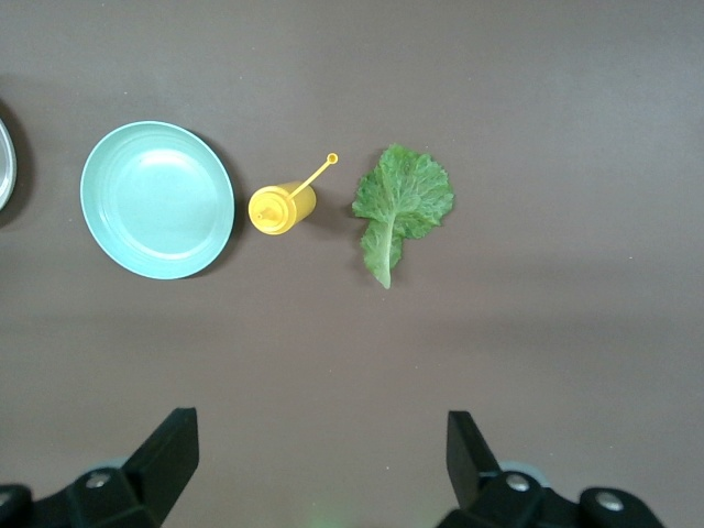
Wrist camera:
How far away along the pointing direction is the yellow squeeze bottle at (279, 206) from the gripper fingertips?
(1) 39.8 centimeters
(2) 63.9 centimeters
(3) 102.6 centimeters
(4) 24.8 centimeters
4
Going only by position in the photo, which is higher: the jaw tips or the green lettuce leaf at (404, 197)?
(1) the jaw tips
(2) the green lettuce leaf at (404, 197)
2
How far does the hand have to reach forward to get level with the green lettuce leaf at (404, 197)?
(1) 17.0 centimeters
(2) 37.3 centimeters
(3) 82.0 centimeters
2
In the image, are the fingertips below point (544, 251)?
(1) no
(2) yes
2
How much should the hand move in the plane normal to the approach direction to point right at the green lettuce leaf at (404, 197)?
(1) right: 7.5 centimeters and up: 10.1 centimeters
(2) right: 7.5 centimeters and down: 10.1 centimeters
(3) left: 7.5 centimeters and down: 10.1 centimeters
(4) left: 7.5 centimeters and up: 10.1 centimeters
1
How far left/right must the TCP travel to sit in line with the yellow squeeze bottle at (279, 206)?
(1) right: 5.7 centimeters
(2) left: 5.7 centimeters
2
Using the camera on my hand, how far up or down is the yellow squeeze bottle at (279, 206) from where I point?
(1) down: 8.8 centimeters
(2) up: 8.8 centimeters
2
